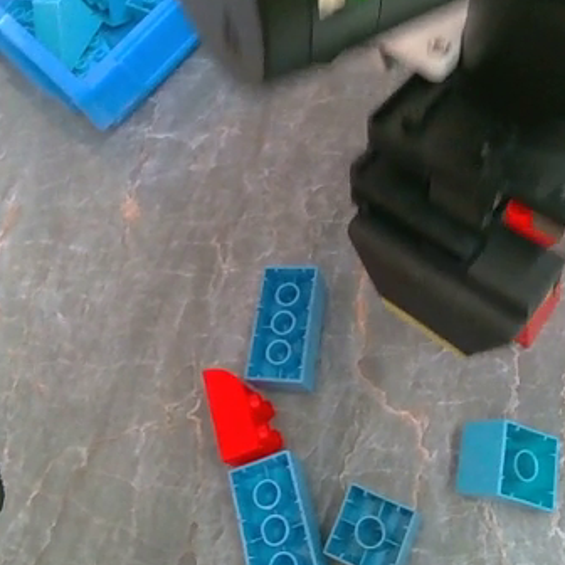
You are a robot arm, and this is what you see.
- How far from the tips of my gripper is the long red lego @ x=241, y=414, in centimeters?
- 23.6 cm
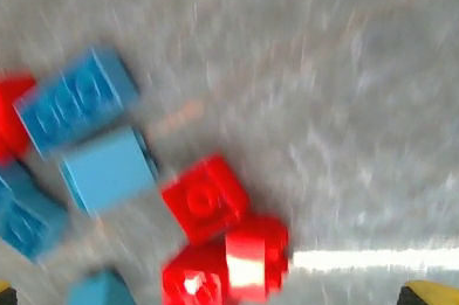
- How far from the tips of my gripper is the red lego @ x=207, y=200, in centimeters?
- 13.2 cm
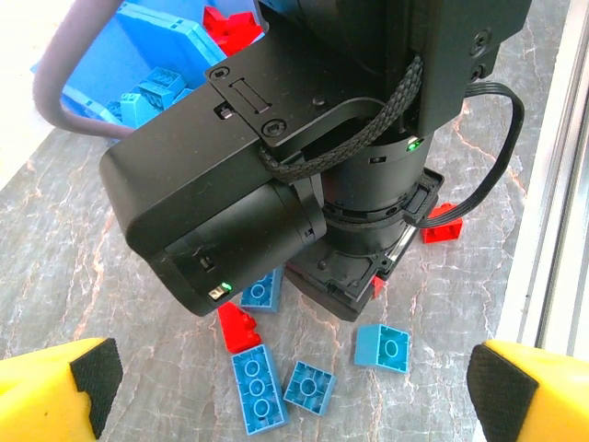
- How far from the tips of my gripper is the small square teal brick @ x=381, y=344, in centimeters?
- 21.9 cm
